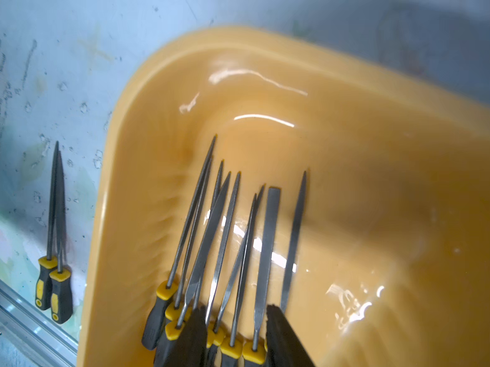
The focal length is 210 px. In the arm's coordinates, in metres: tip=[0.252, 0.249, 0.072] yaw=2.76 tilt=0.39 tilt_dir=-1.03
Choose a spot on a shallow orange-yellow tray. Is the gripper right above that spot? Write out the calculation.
Shallow orange-yellow tray: at (411, 285)
Spot straight below the gripper: (257, 253)
Offset right in the image ≈ 0.088 m
Offset up in the image ≈ -0.002 m
Image right, in the arm's axes = (cos(yaw), sin(yaw)) = (cos(2.76), sin(2.76)) = (-0.928, 0.372)
Image up, in the arm's axes = (-sin(yaw), cos(yaw)) = (-0.372, -0.928)
Move = offset right × image right + offset up × image up = 0.088 × (-0.928, 0.372) + (-0.002) × (-0.372, -0.928) = (-0.081, 0.035) m
Target = tip + move = (0.252, 0.249) + (-0.081, 0.035) = (0.171, 0.284) m
Length of the move = √((-0.081)² + 0.035²) = 0.088 m
Lined up (within 0.02 m)? 0.088 ≥ 0.02, so no
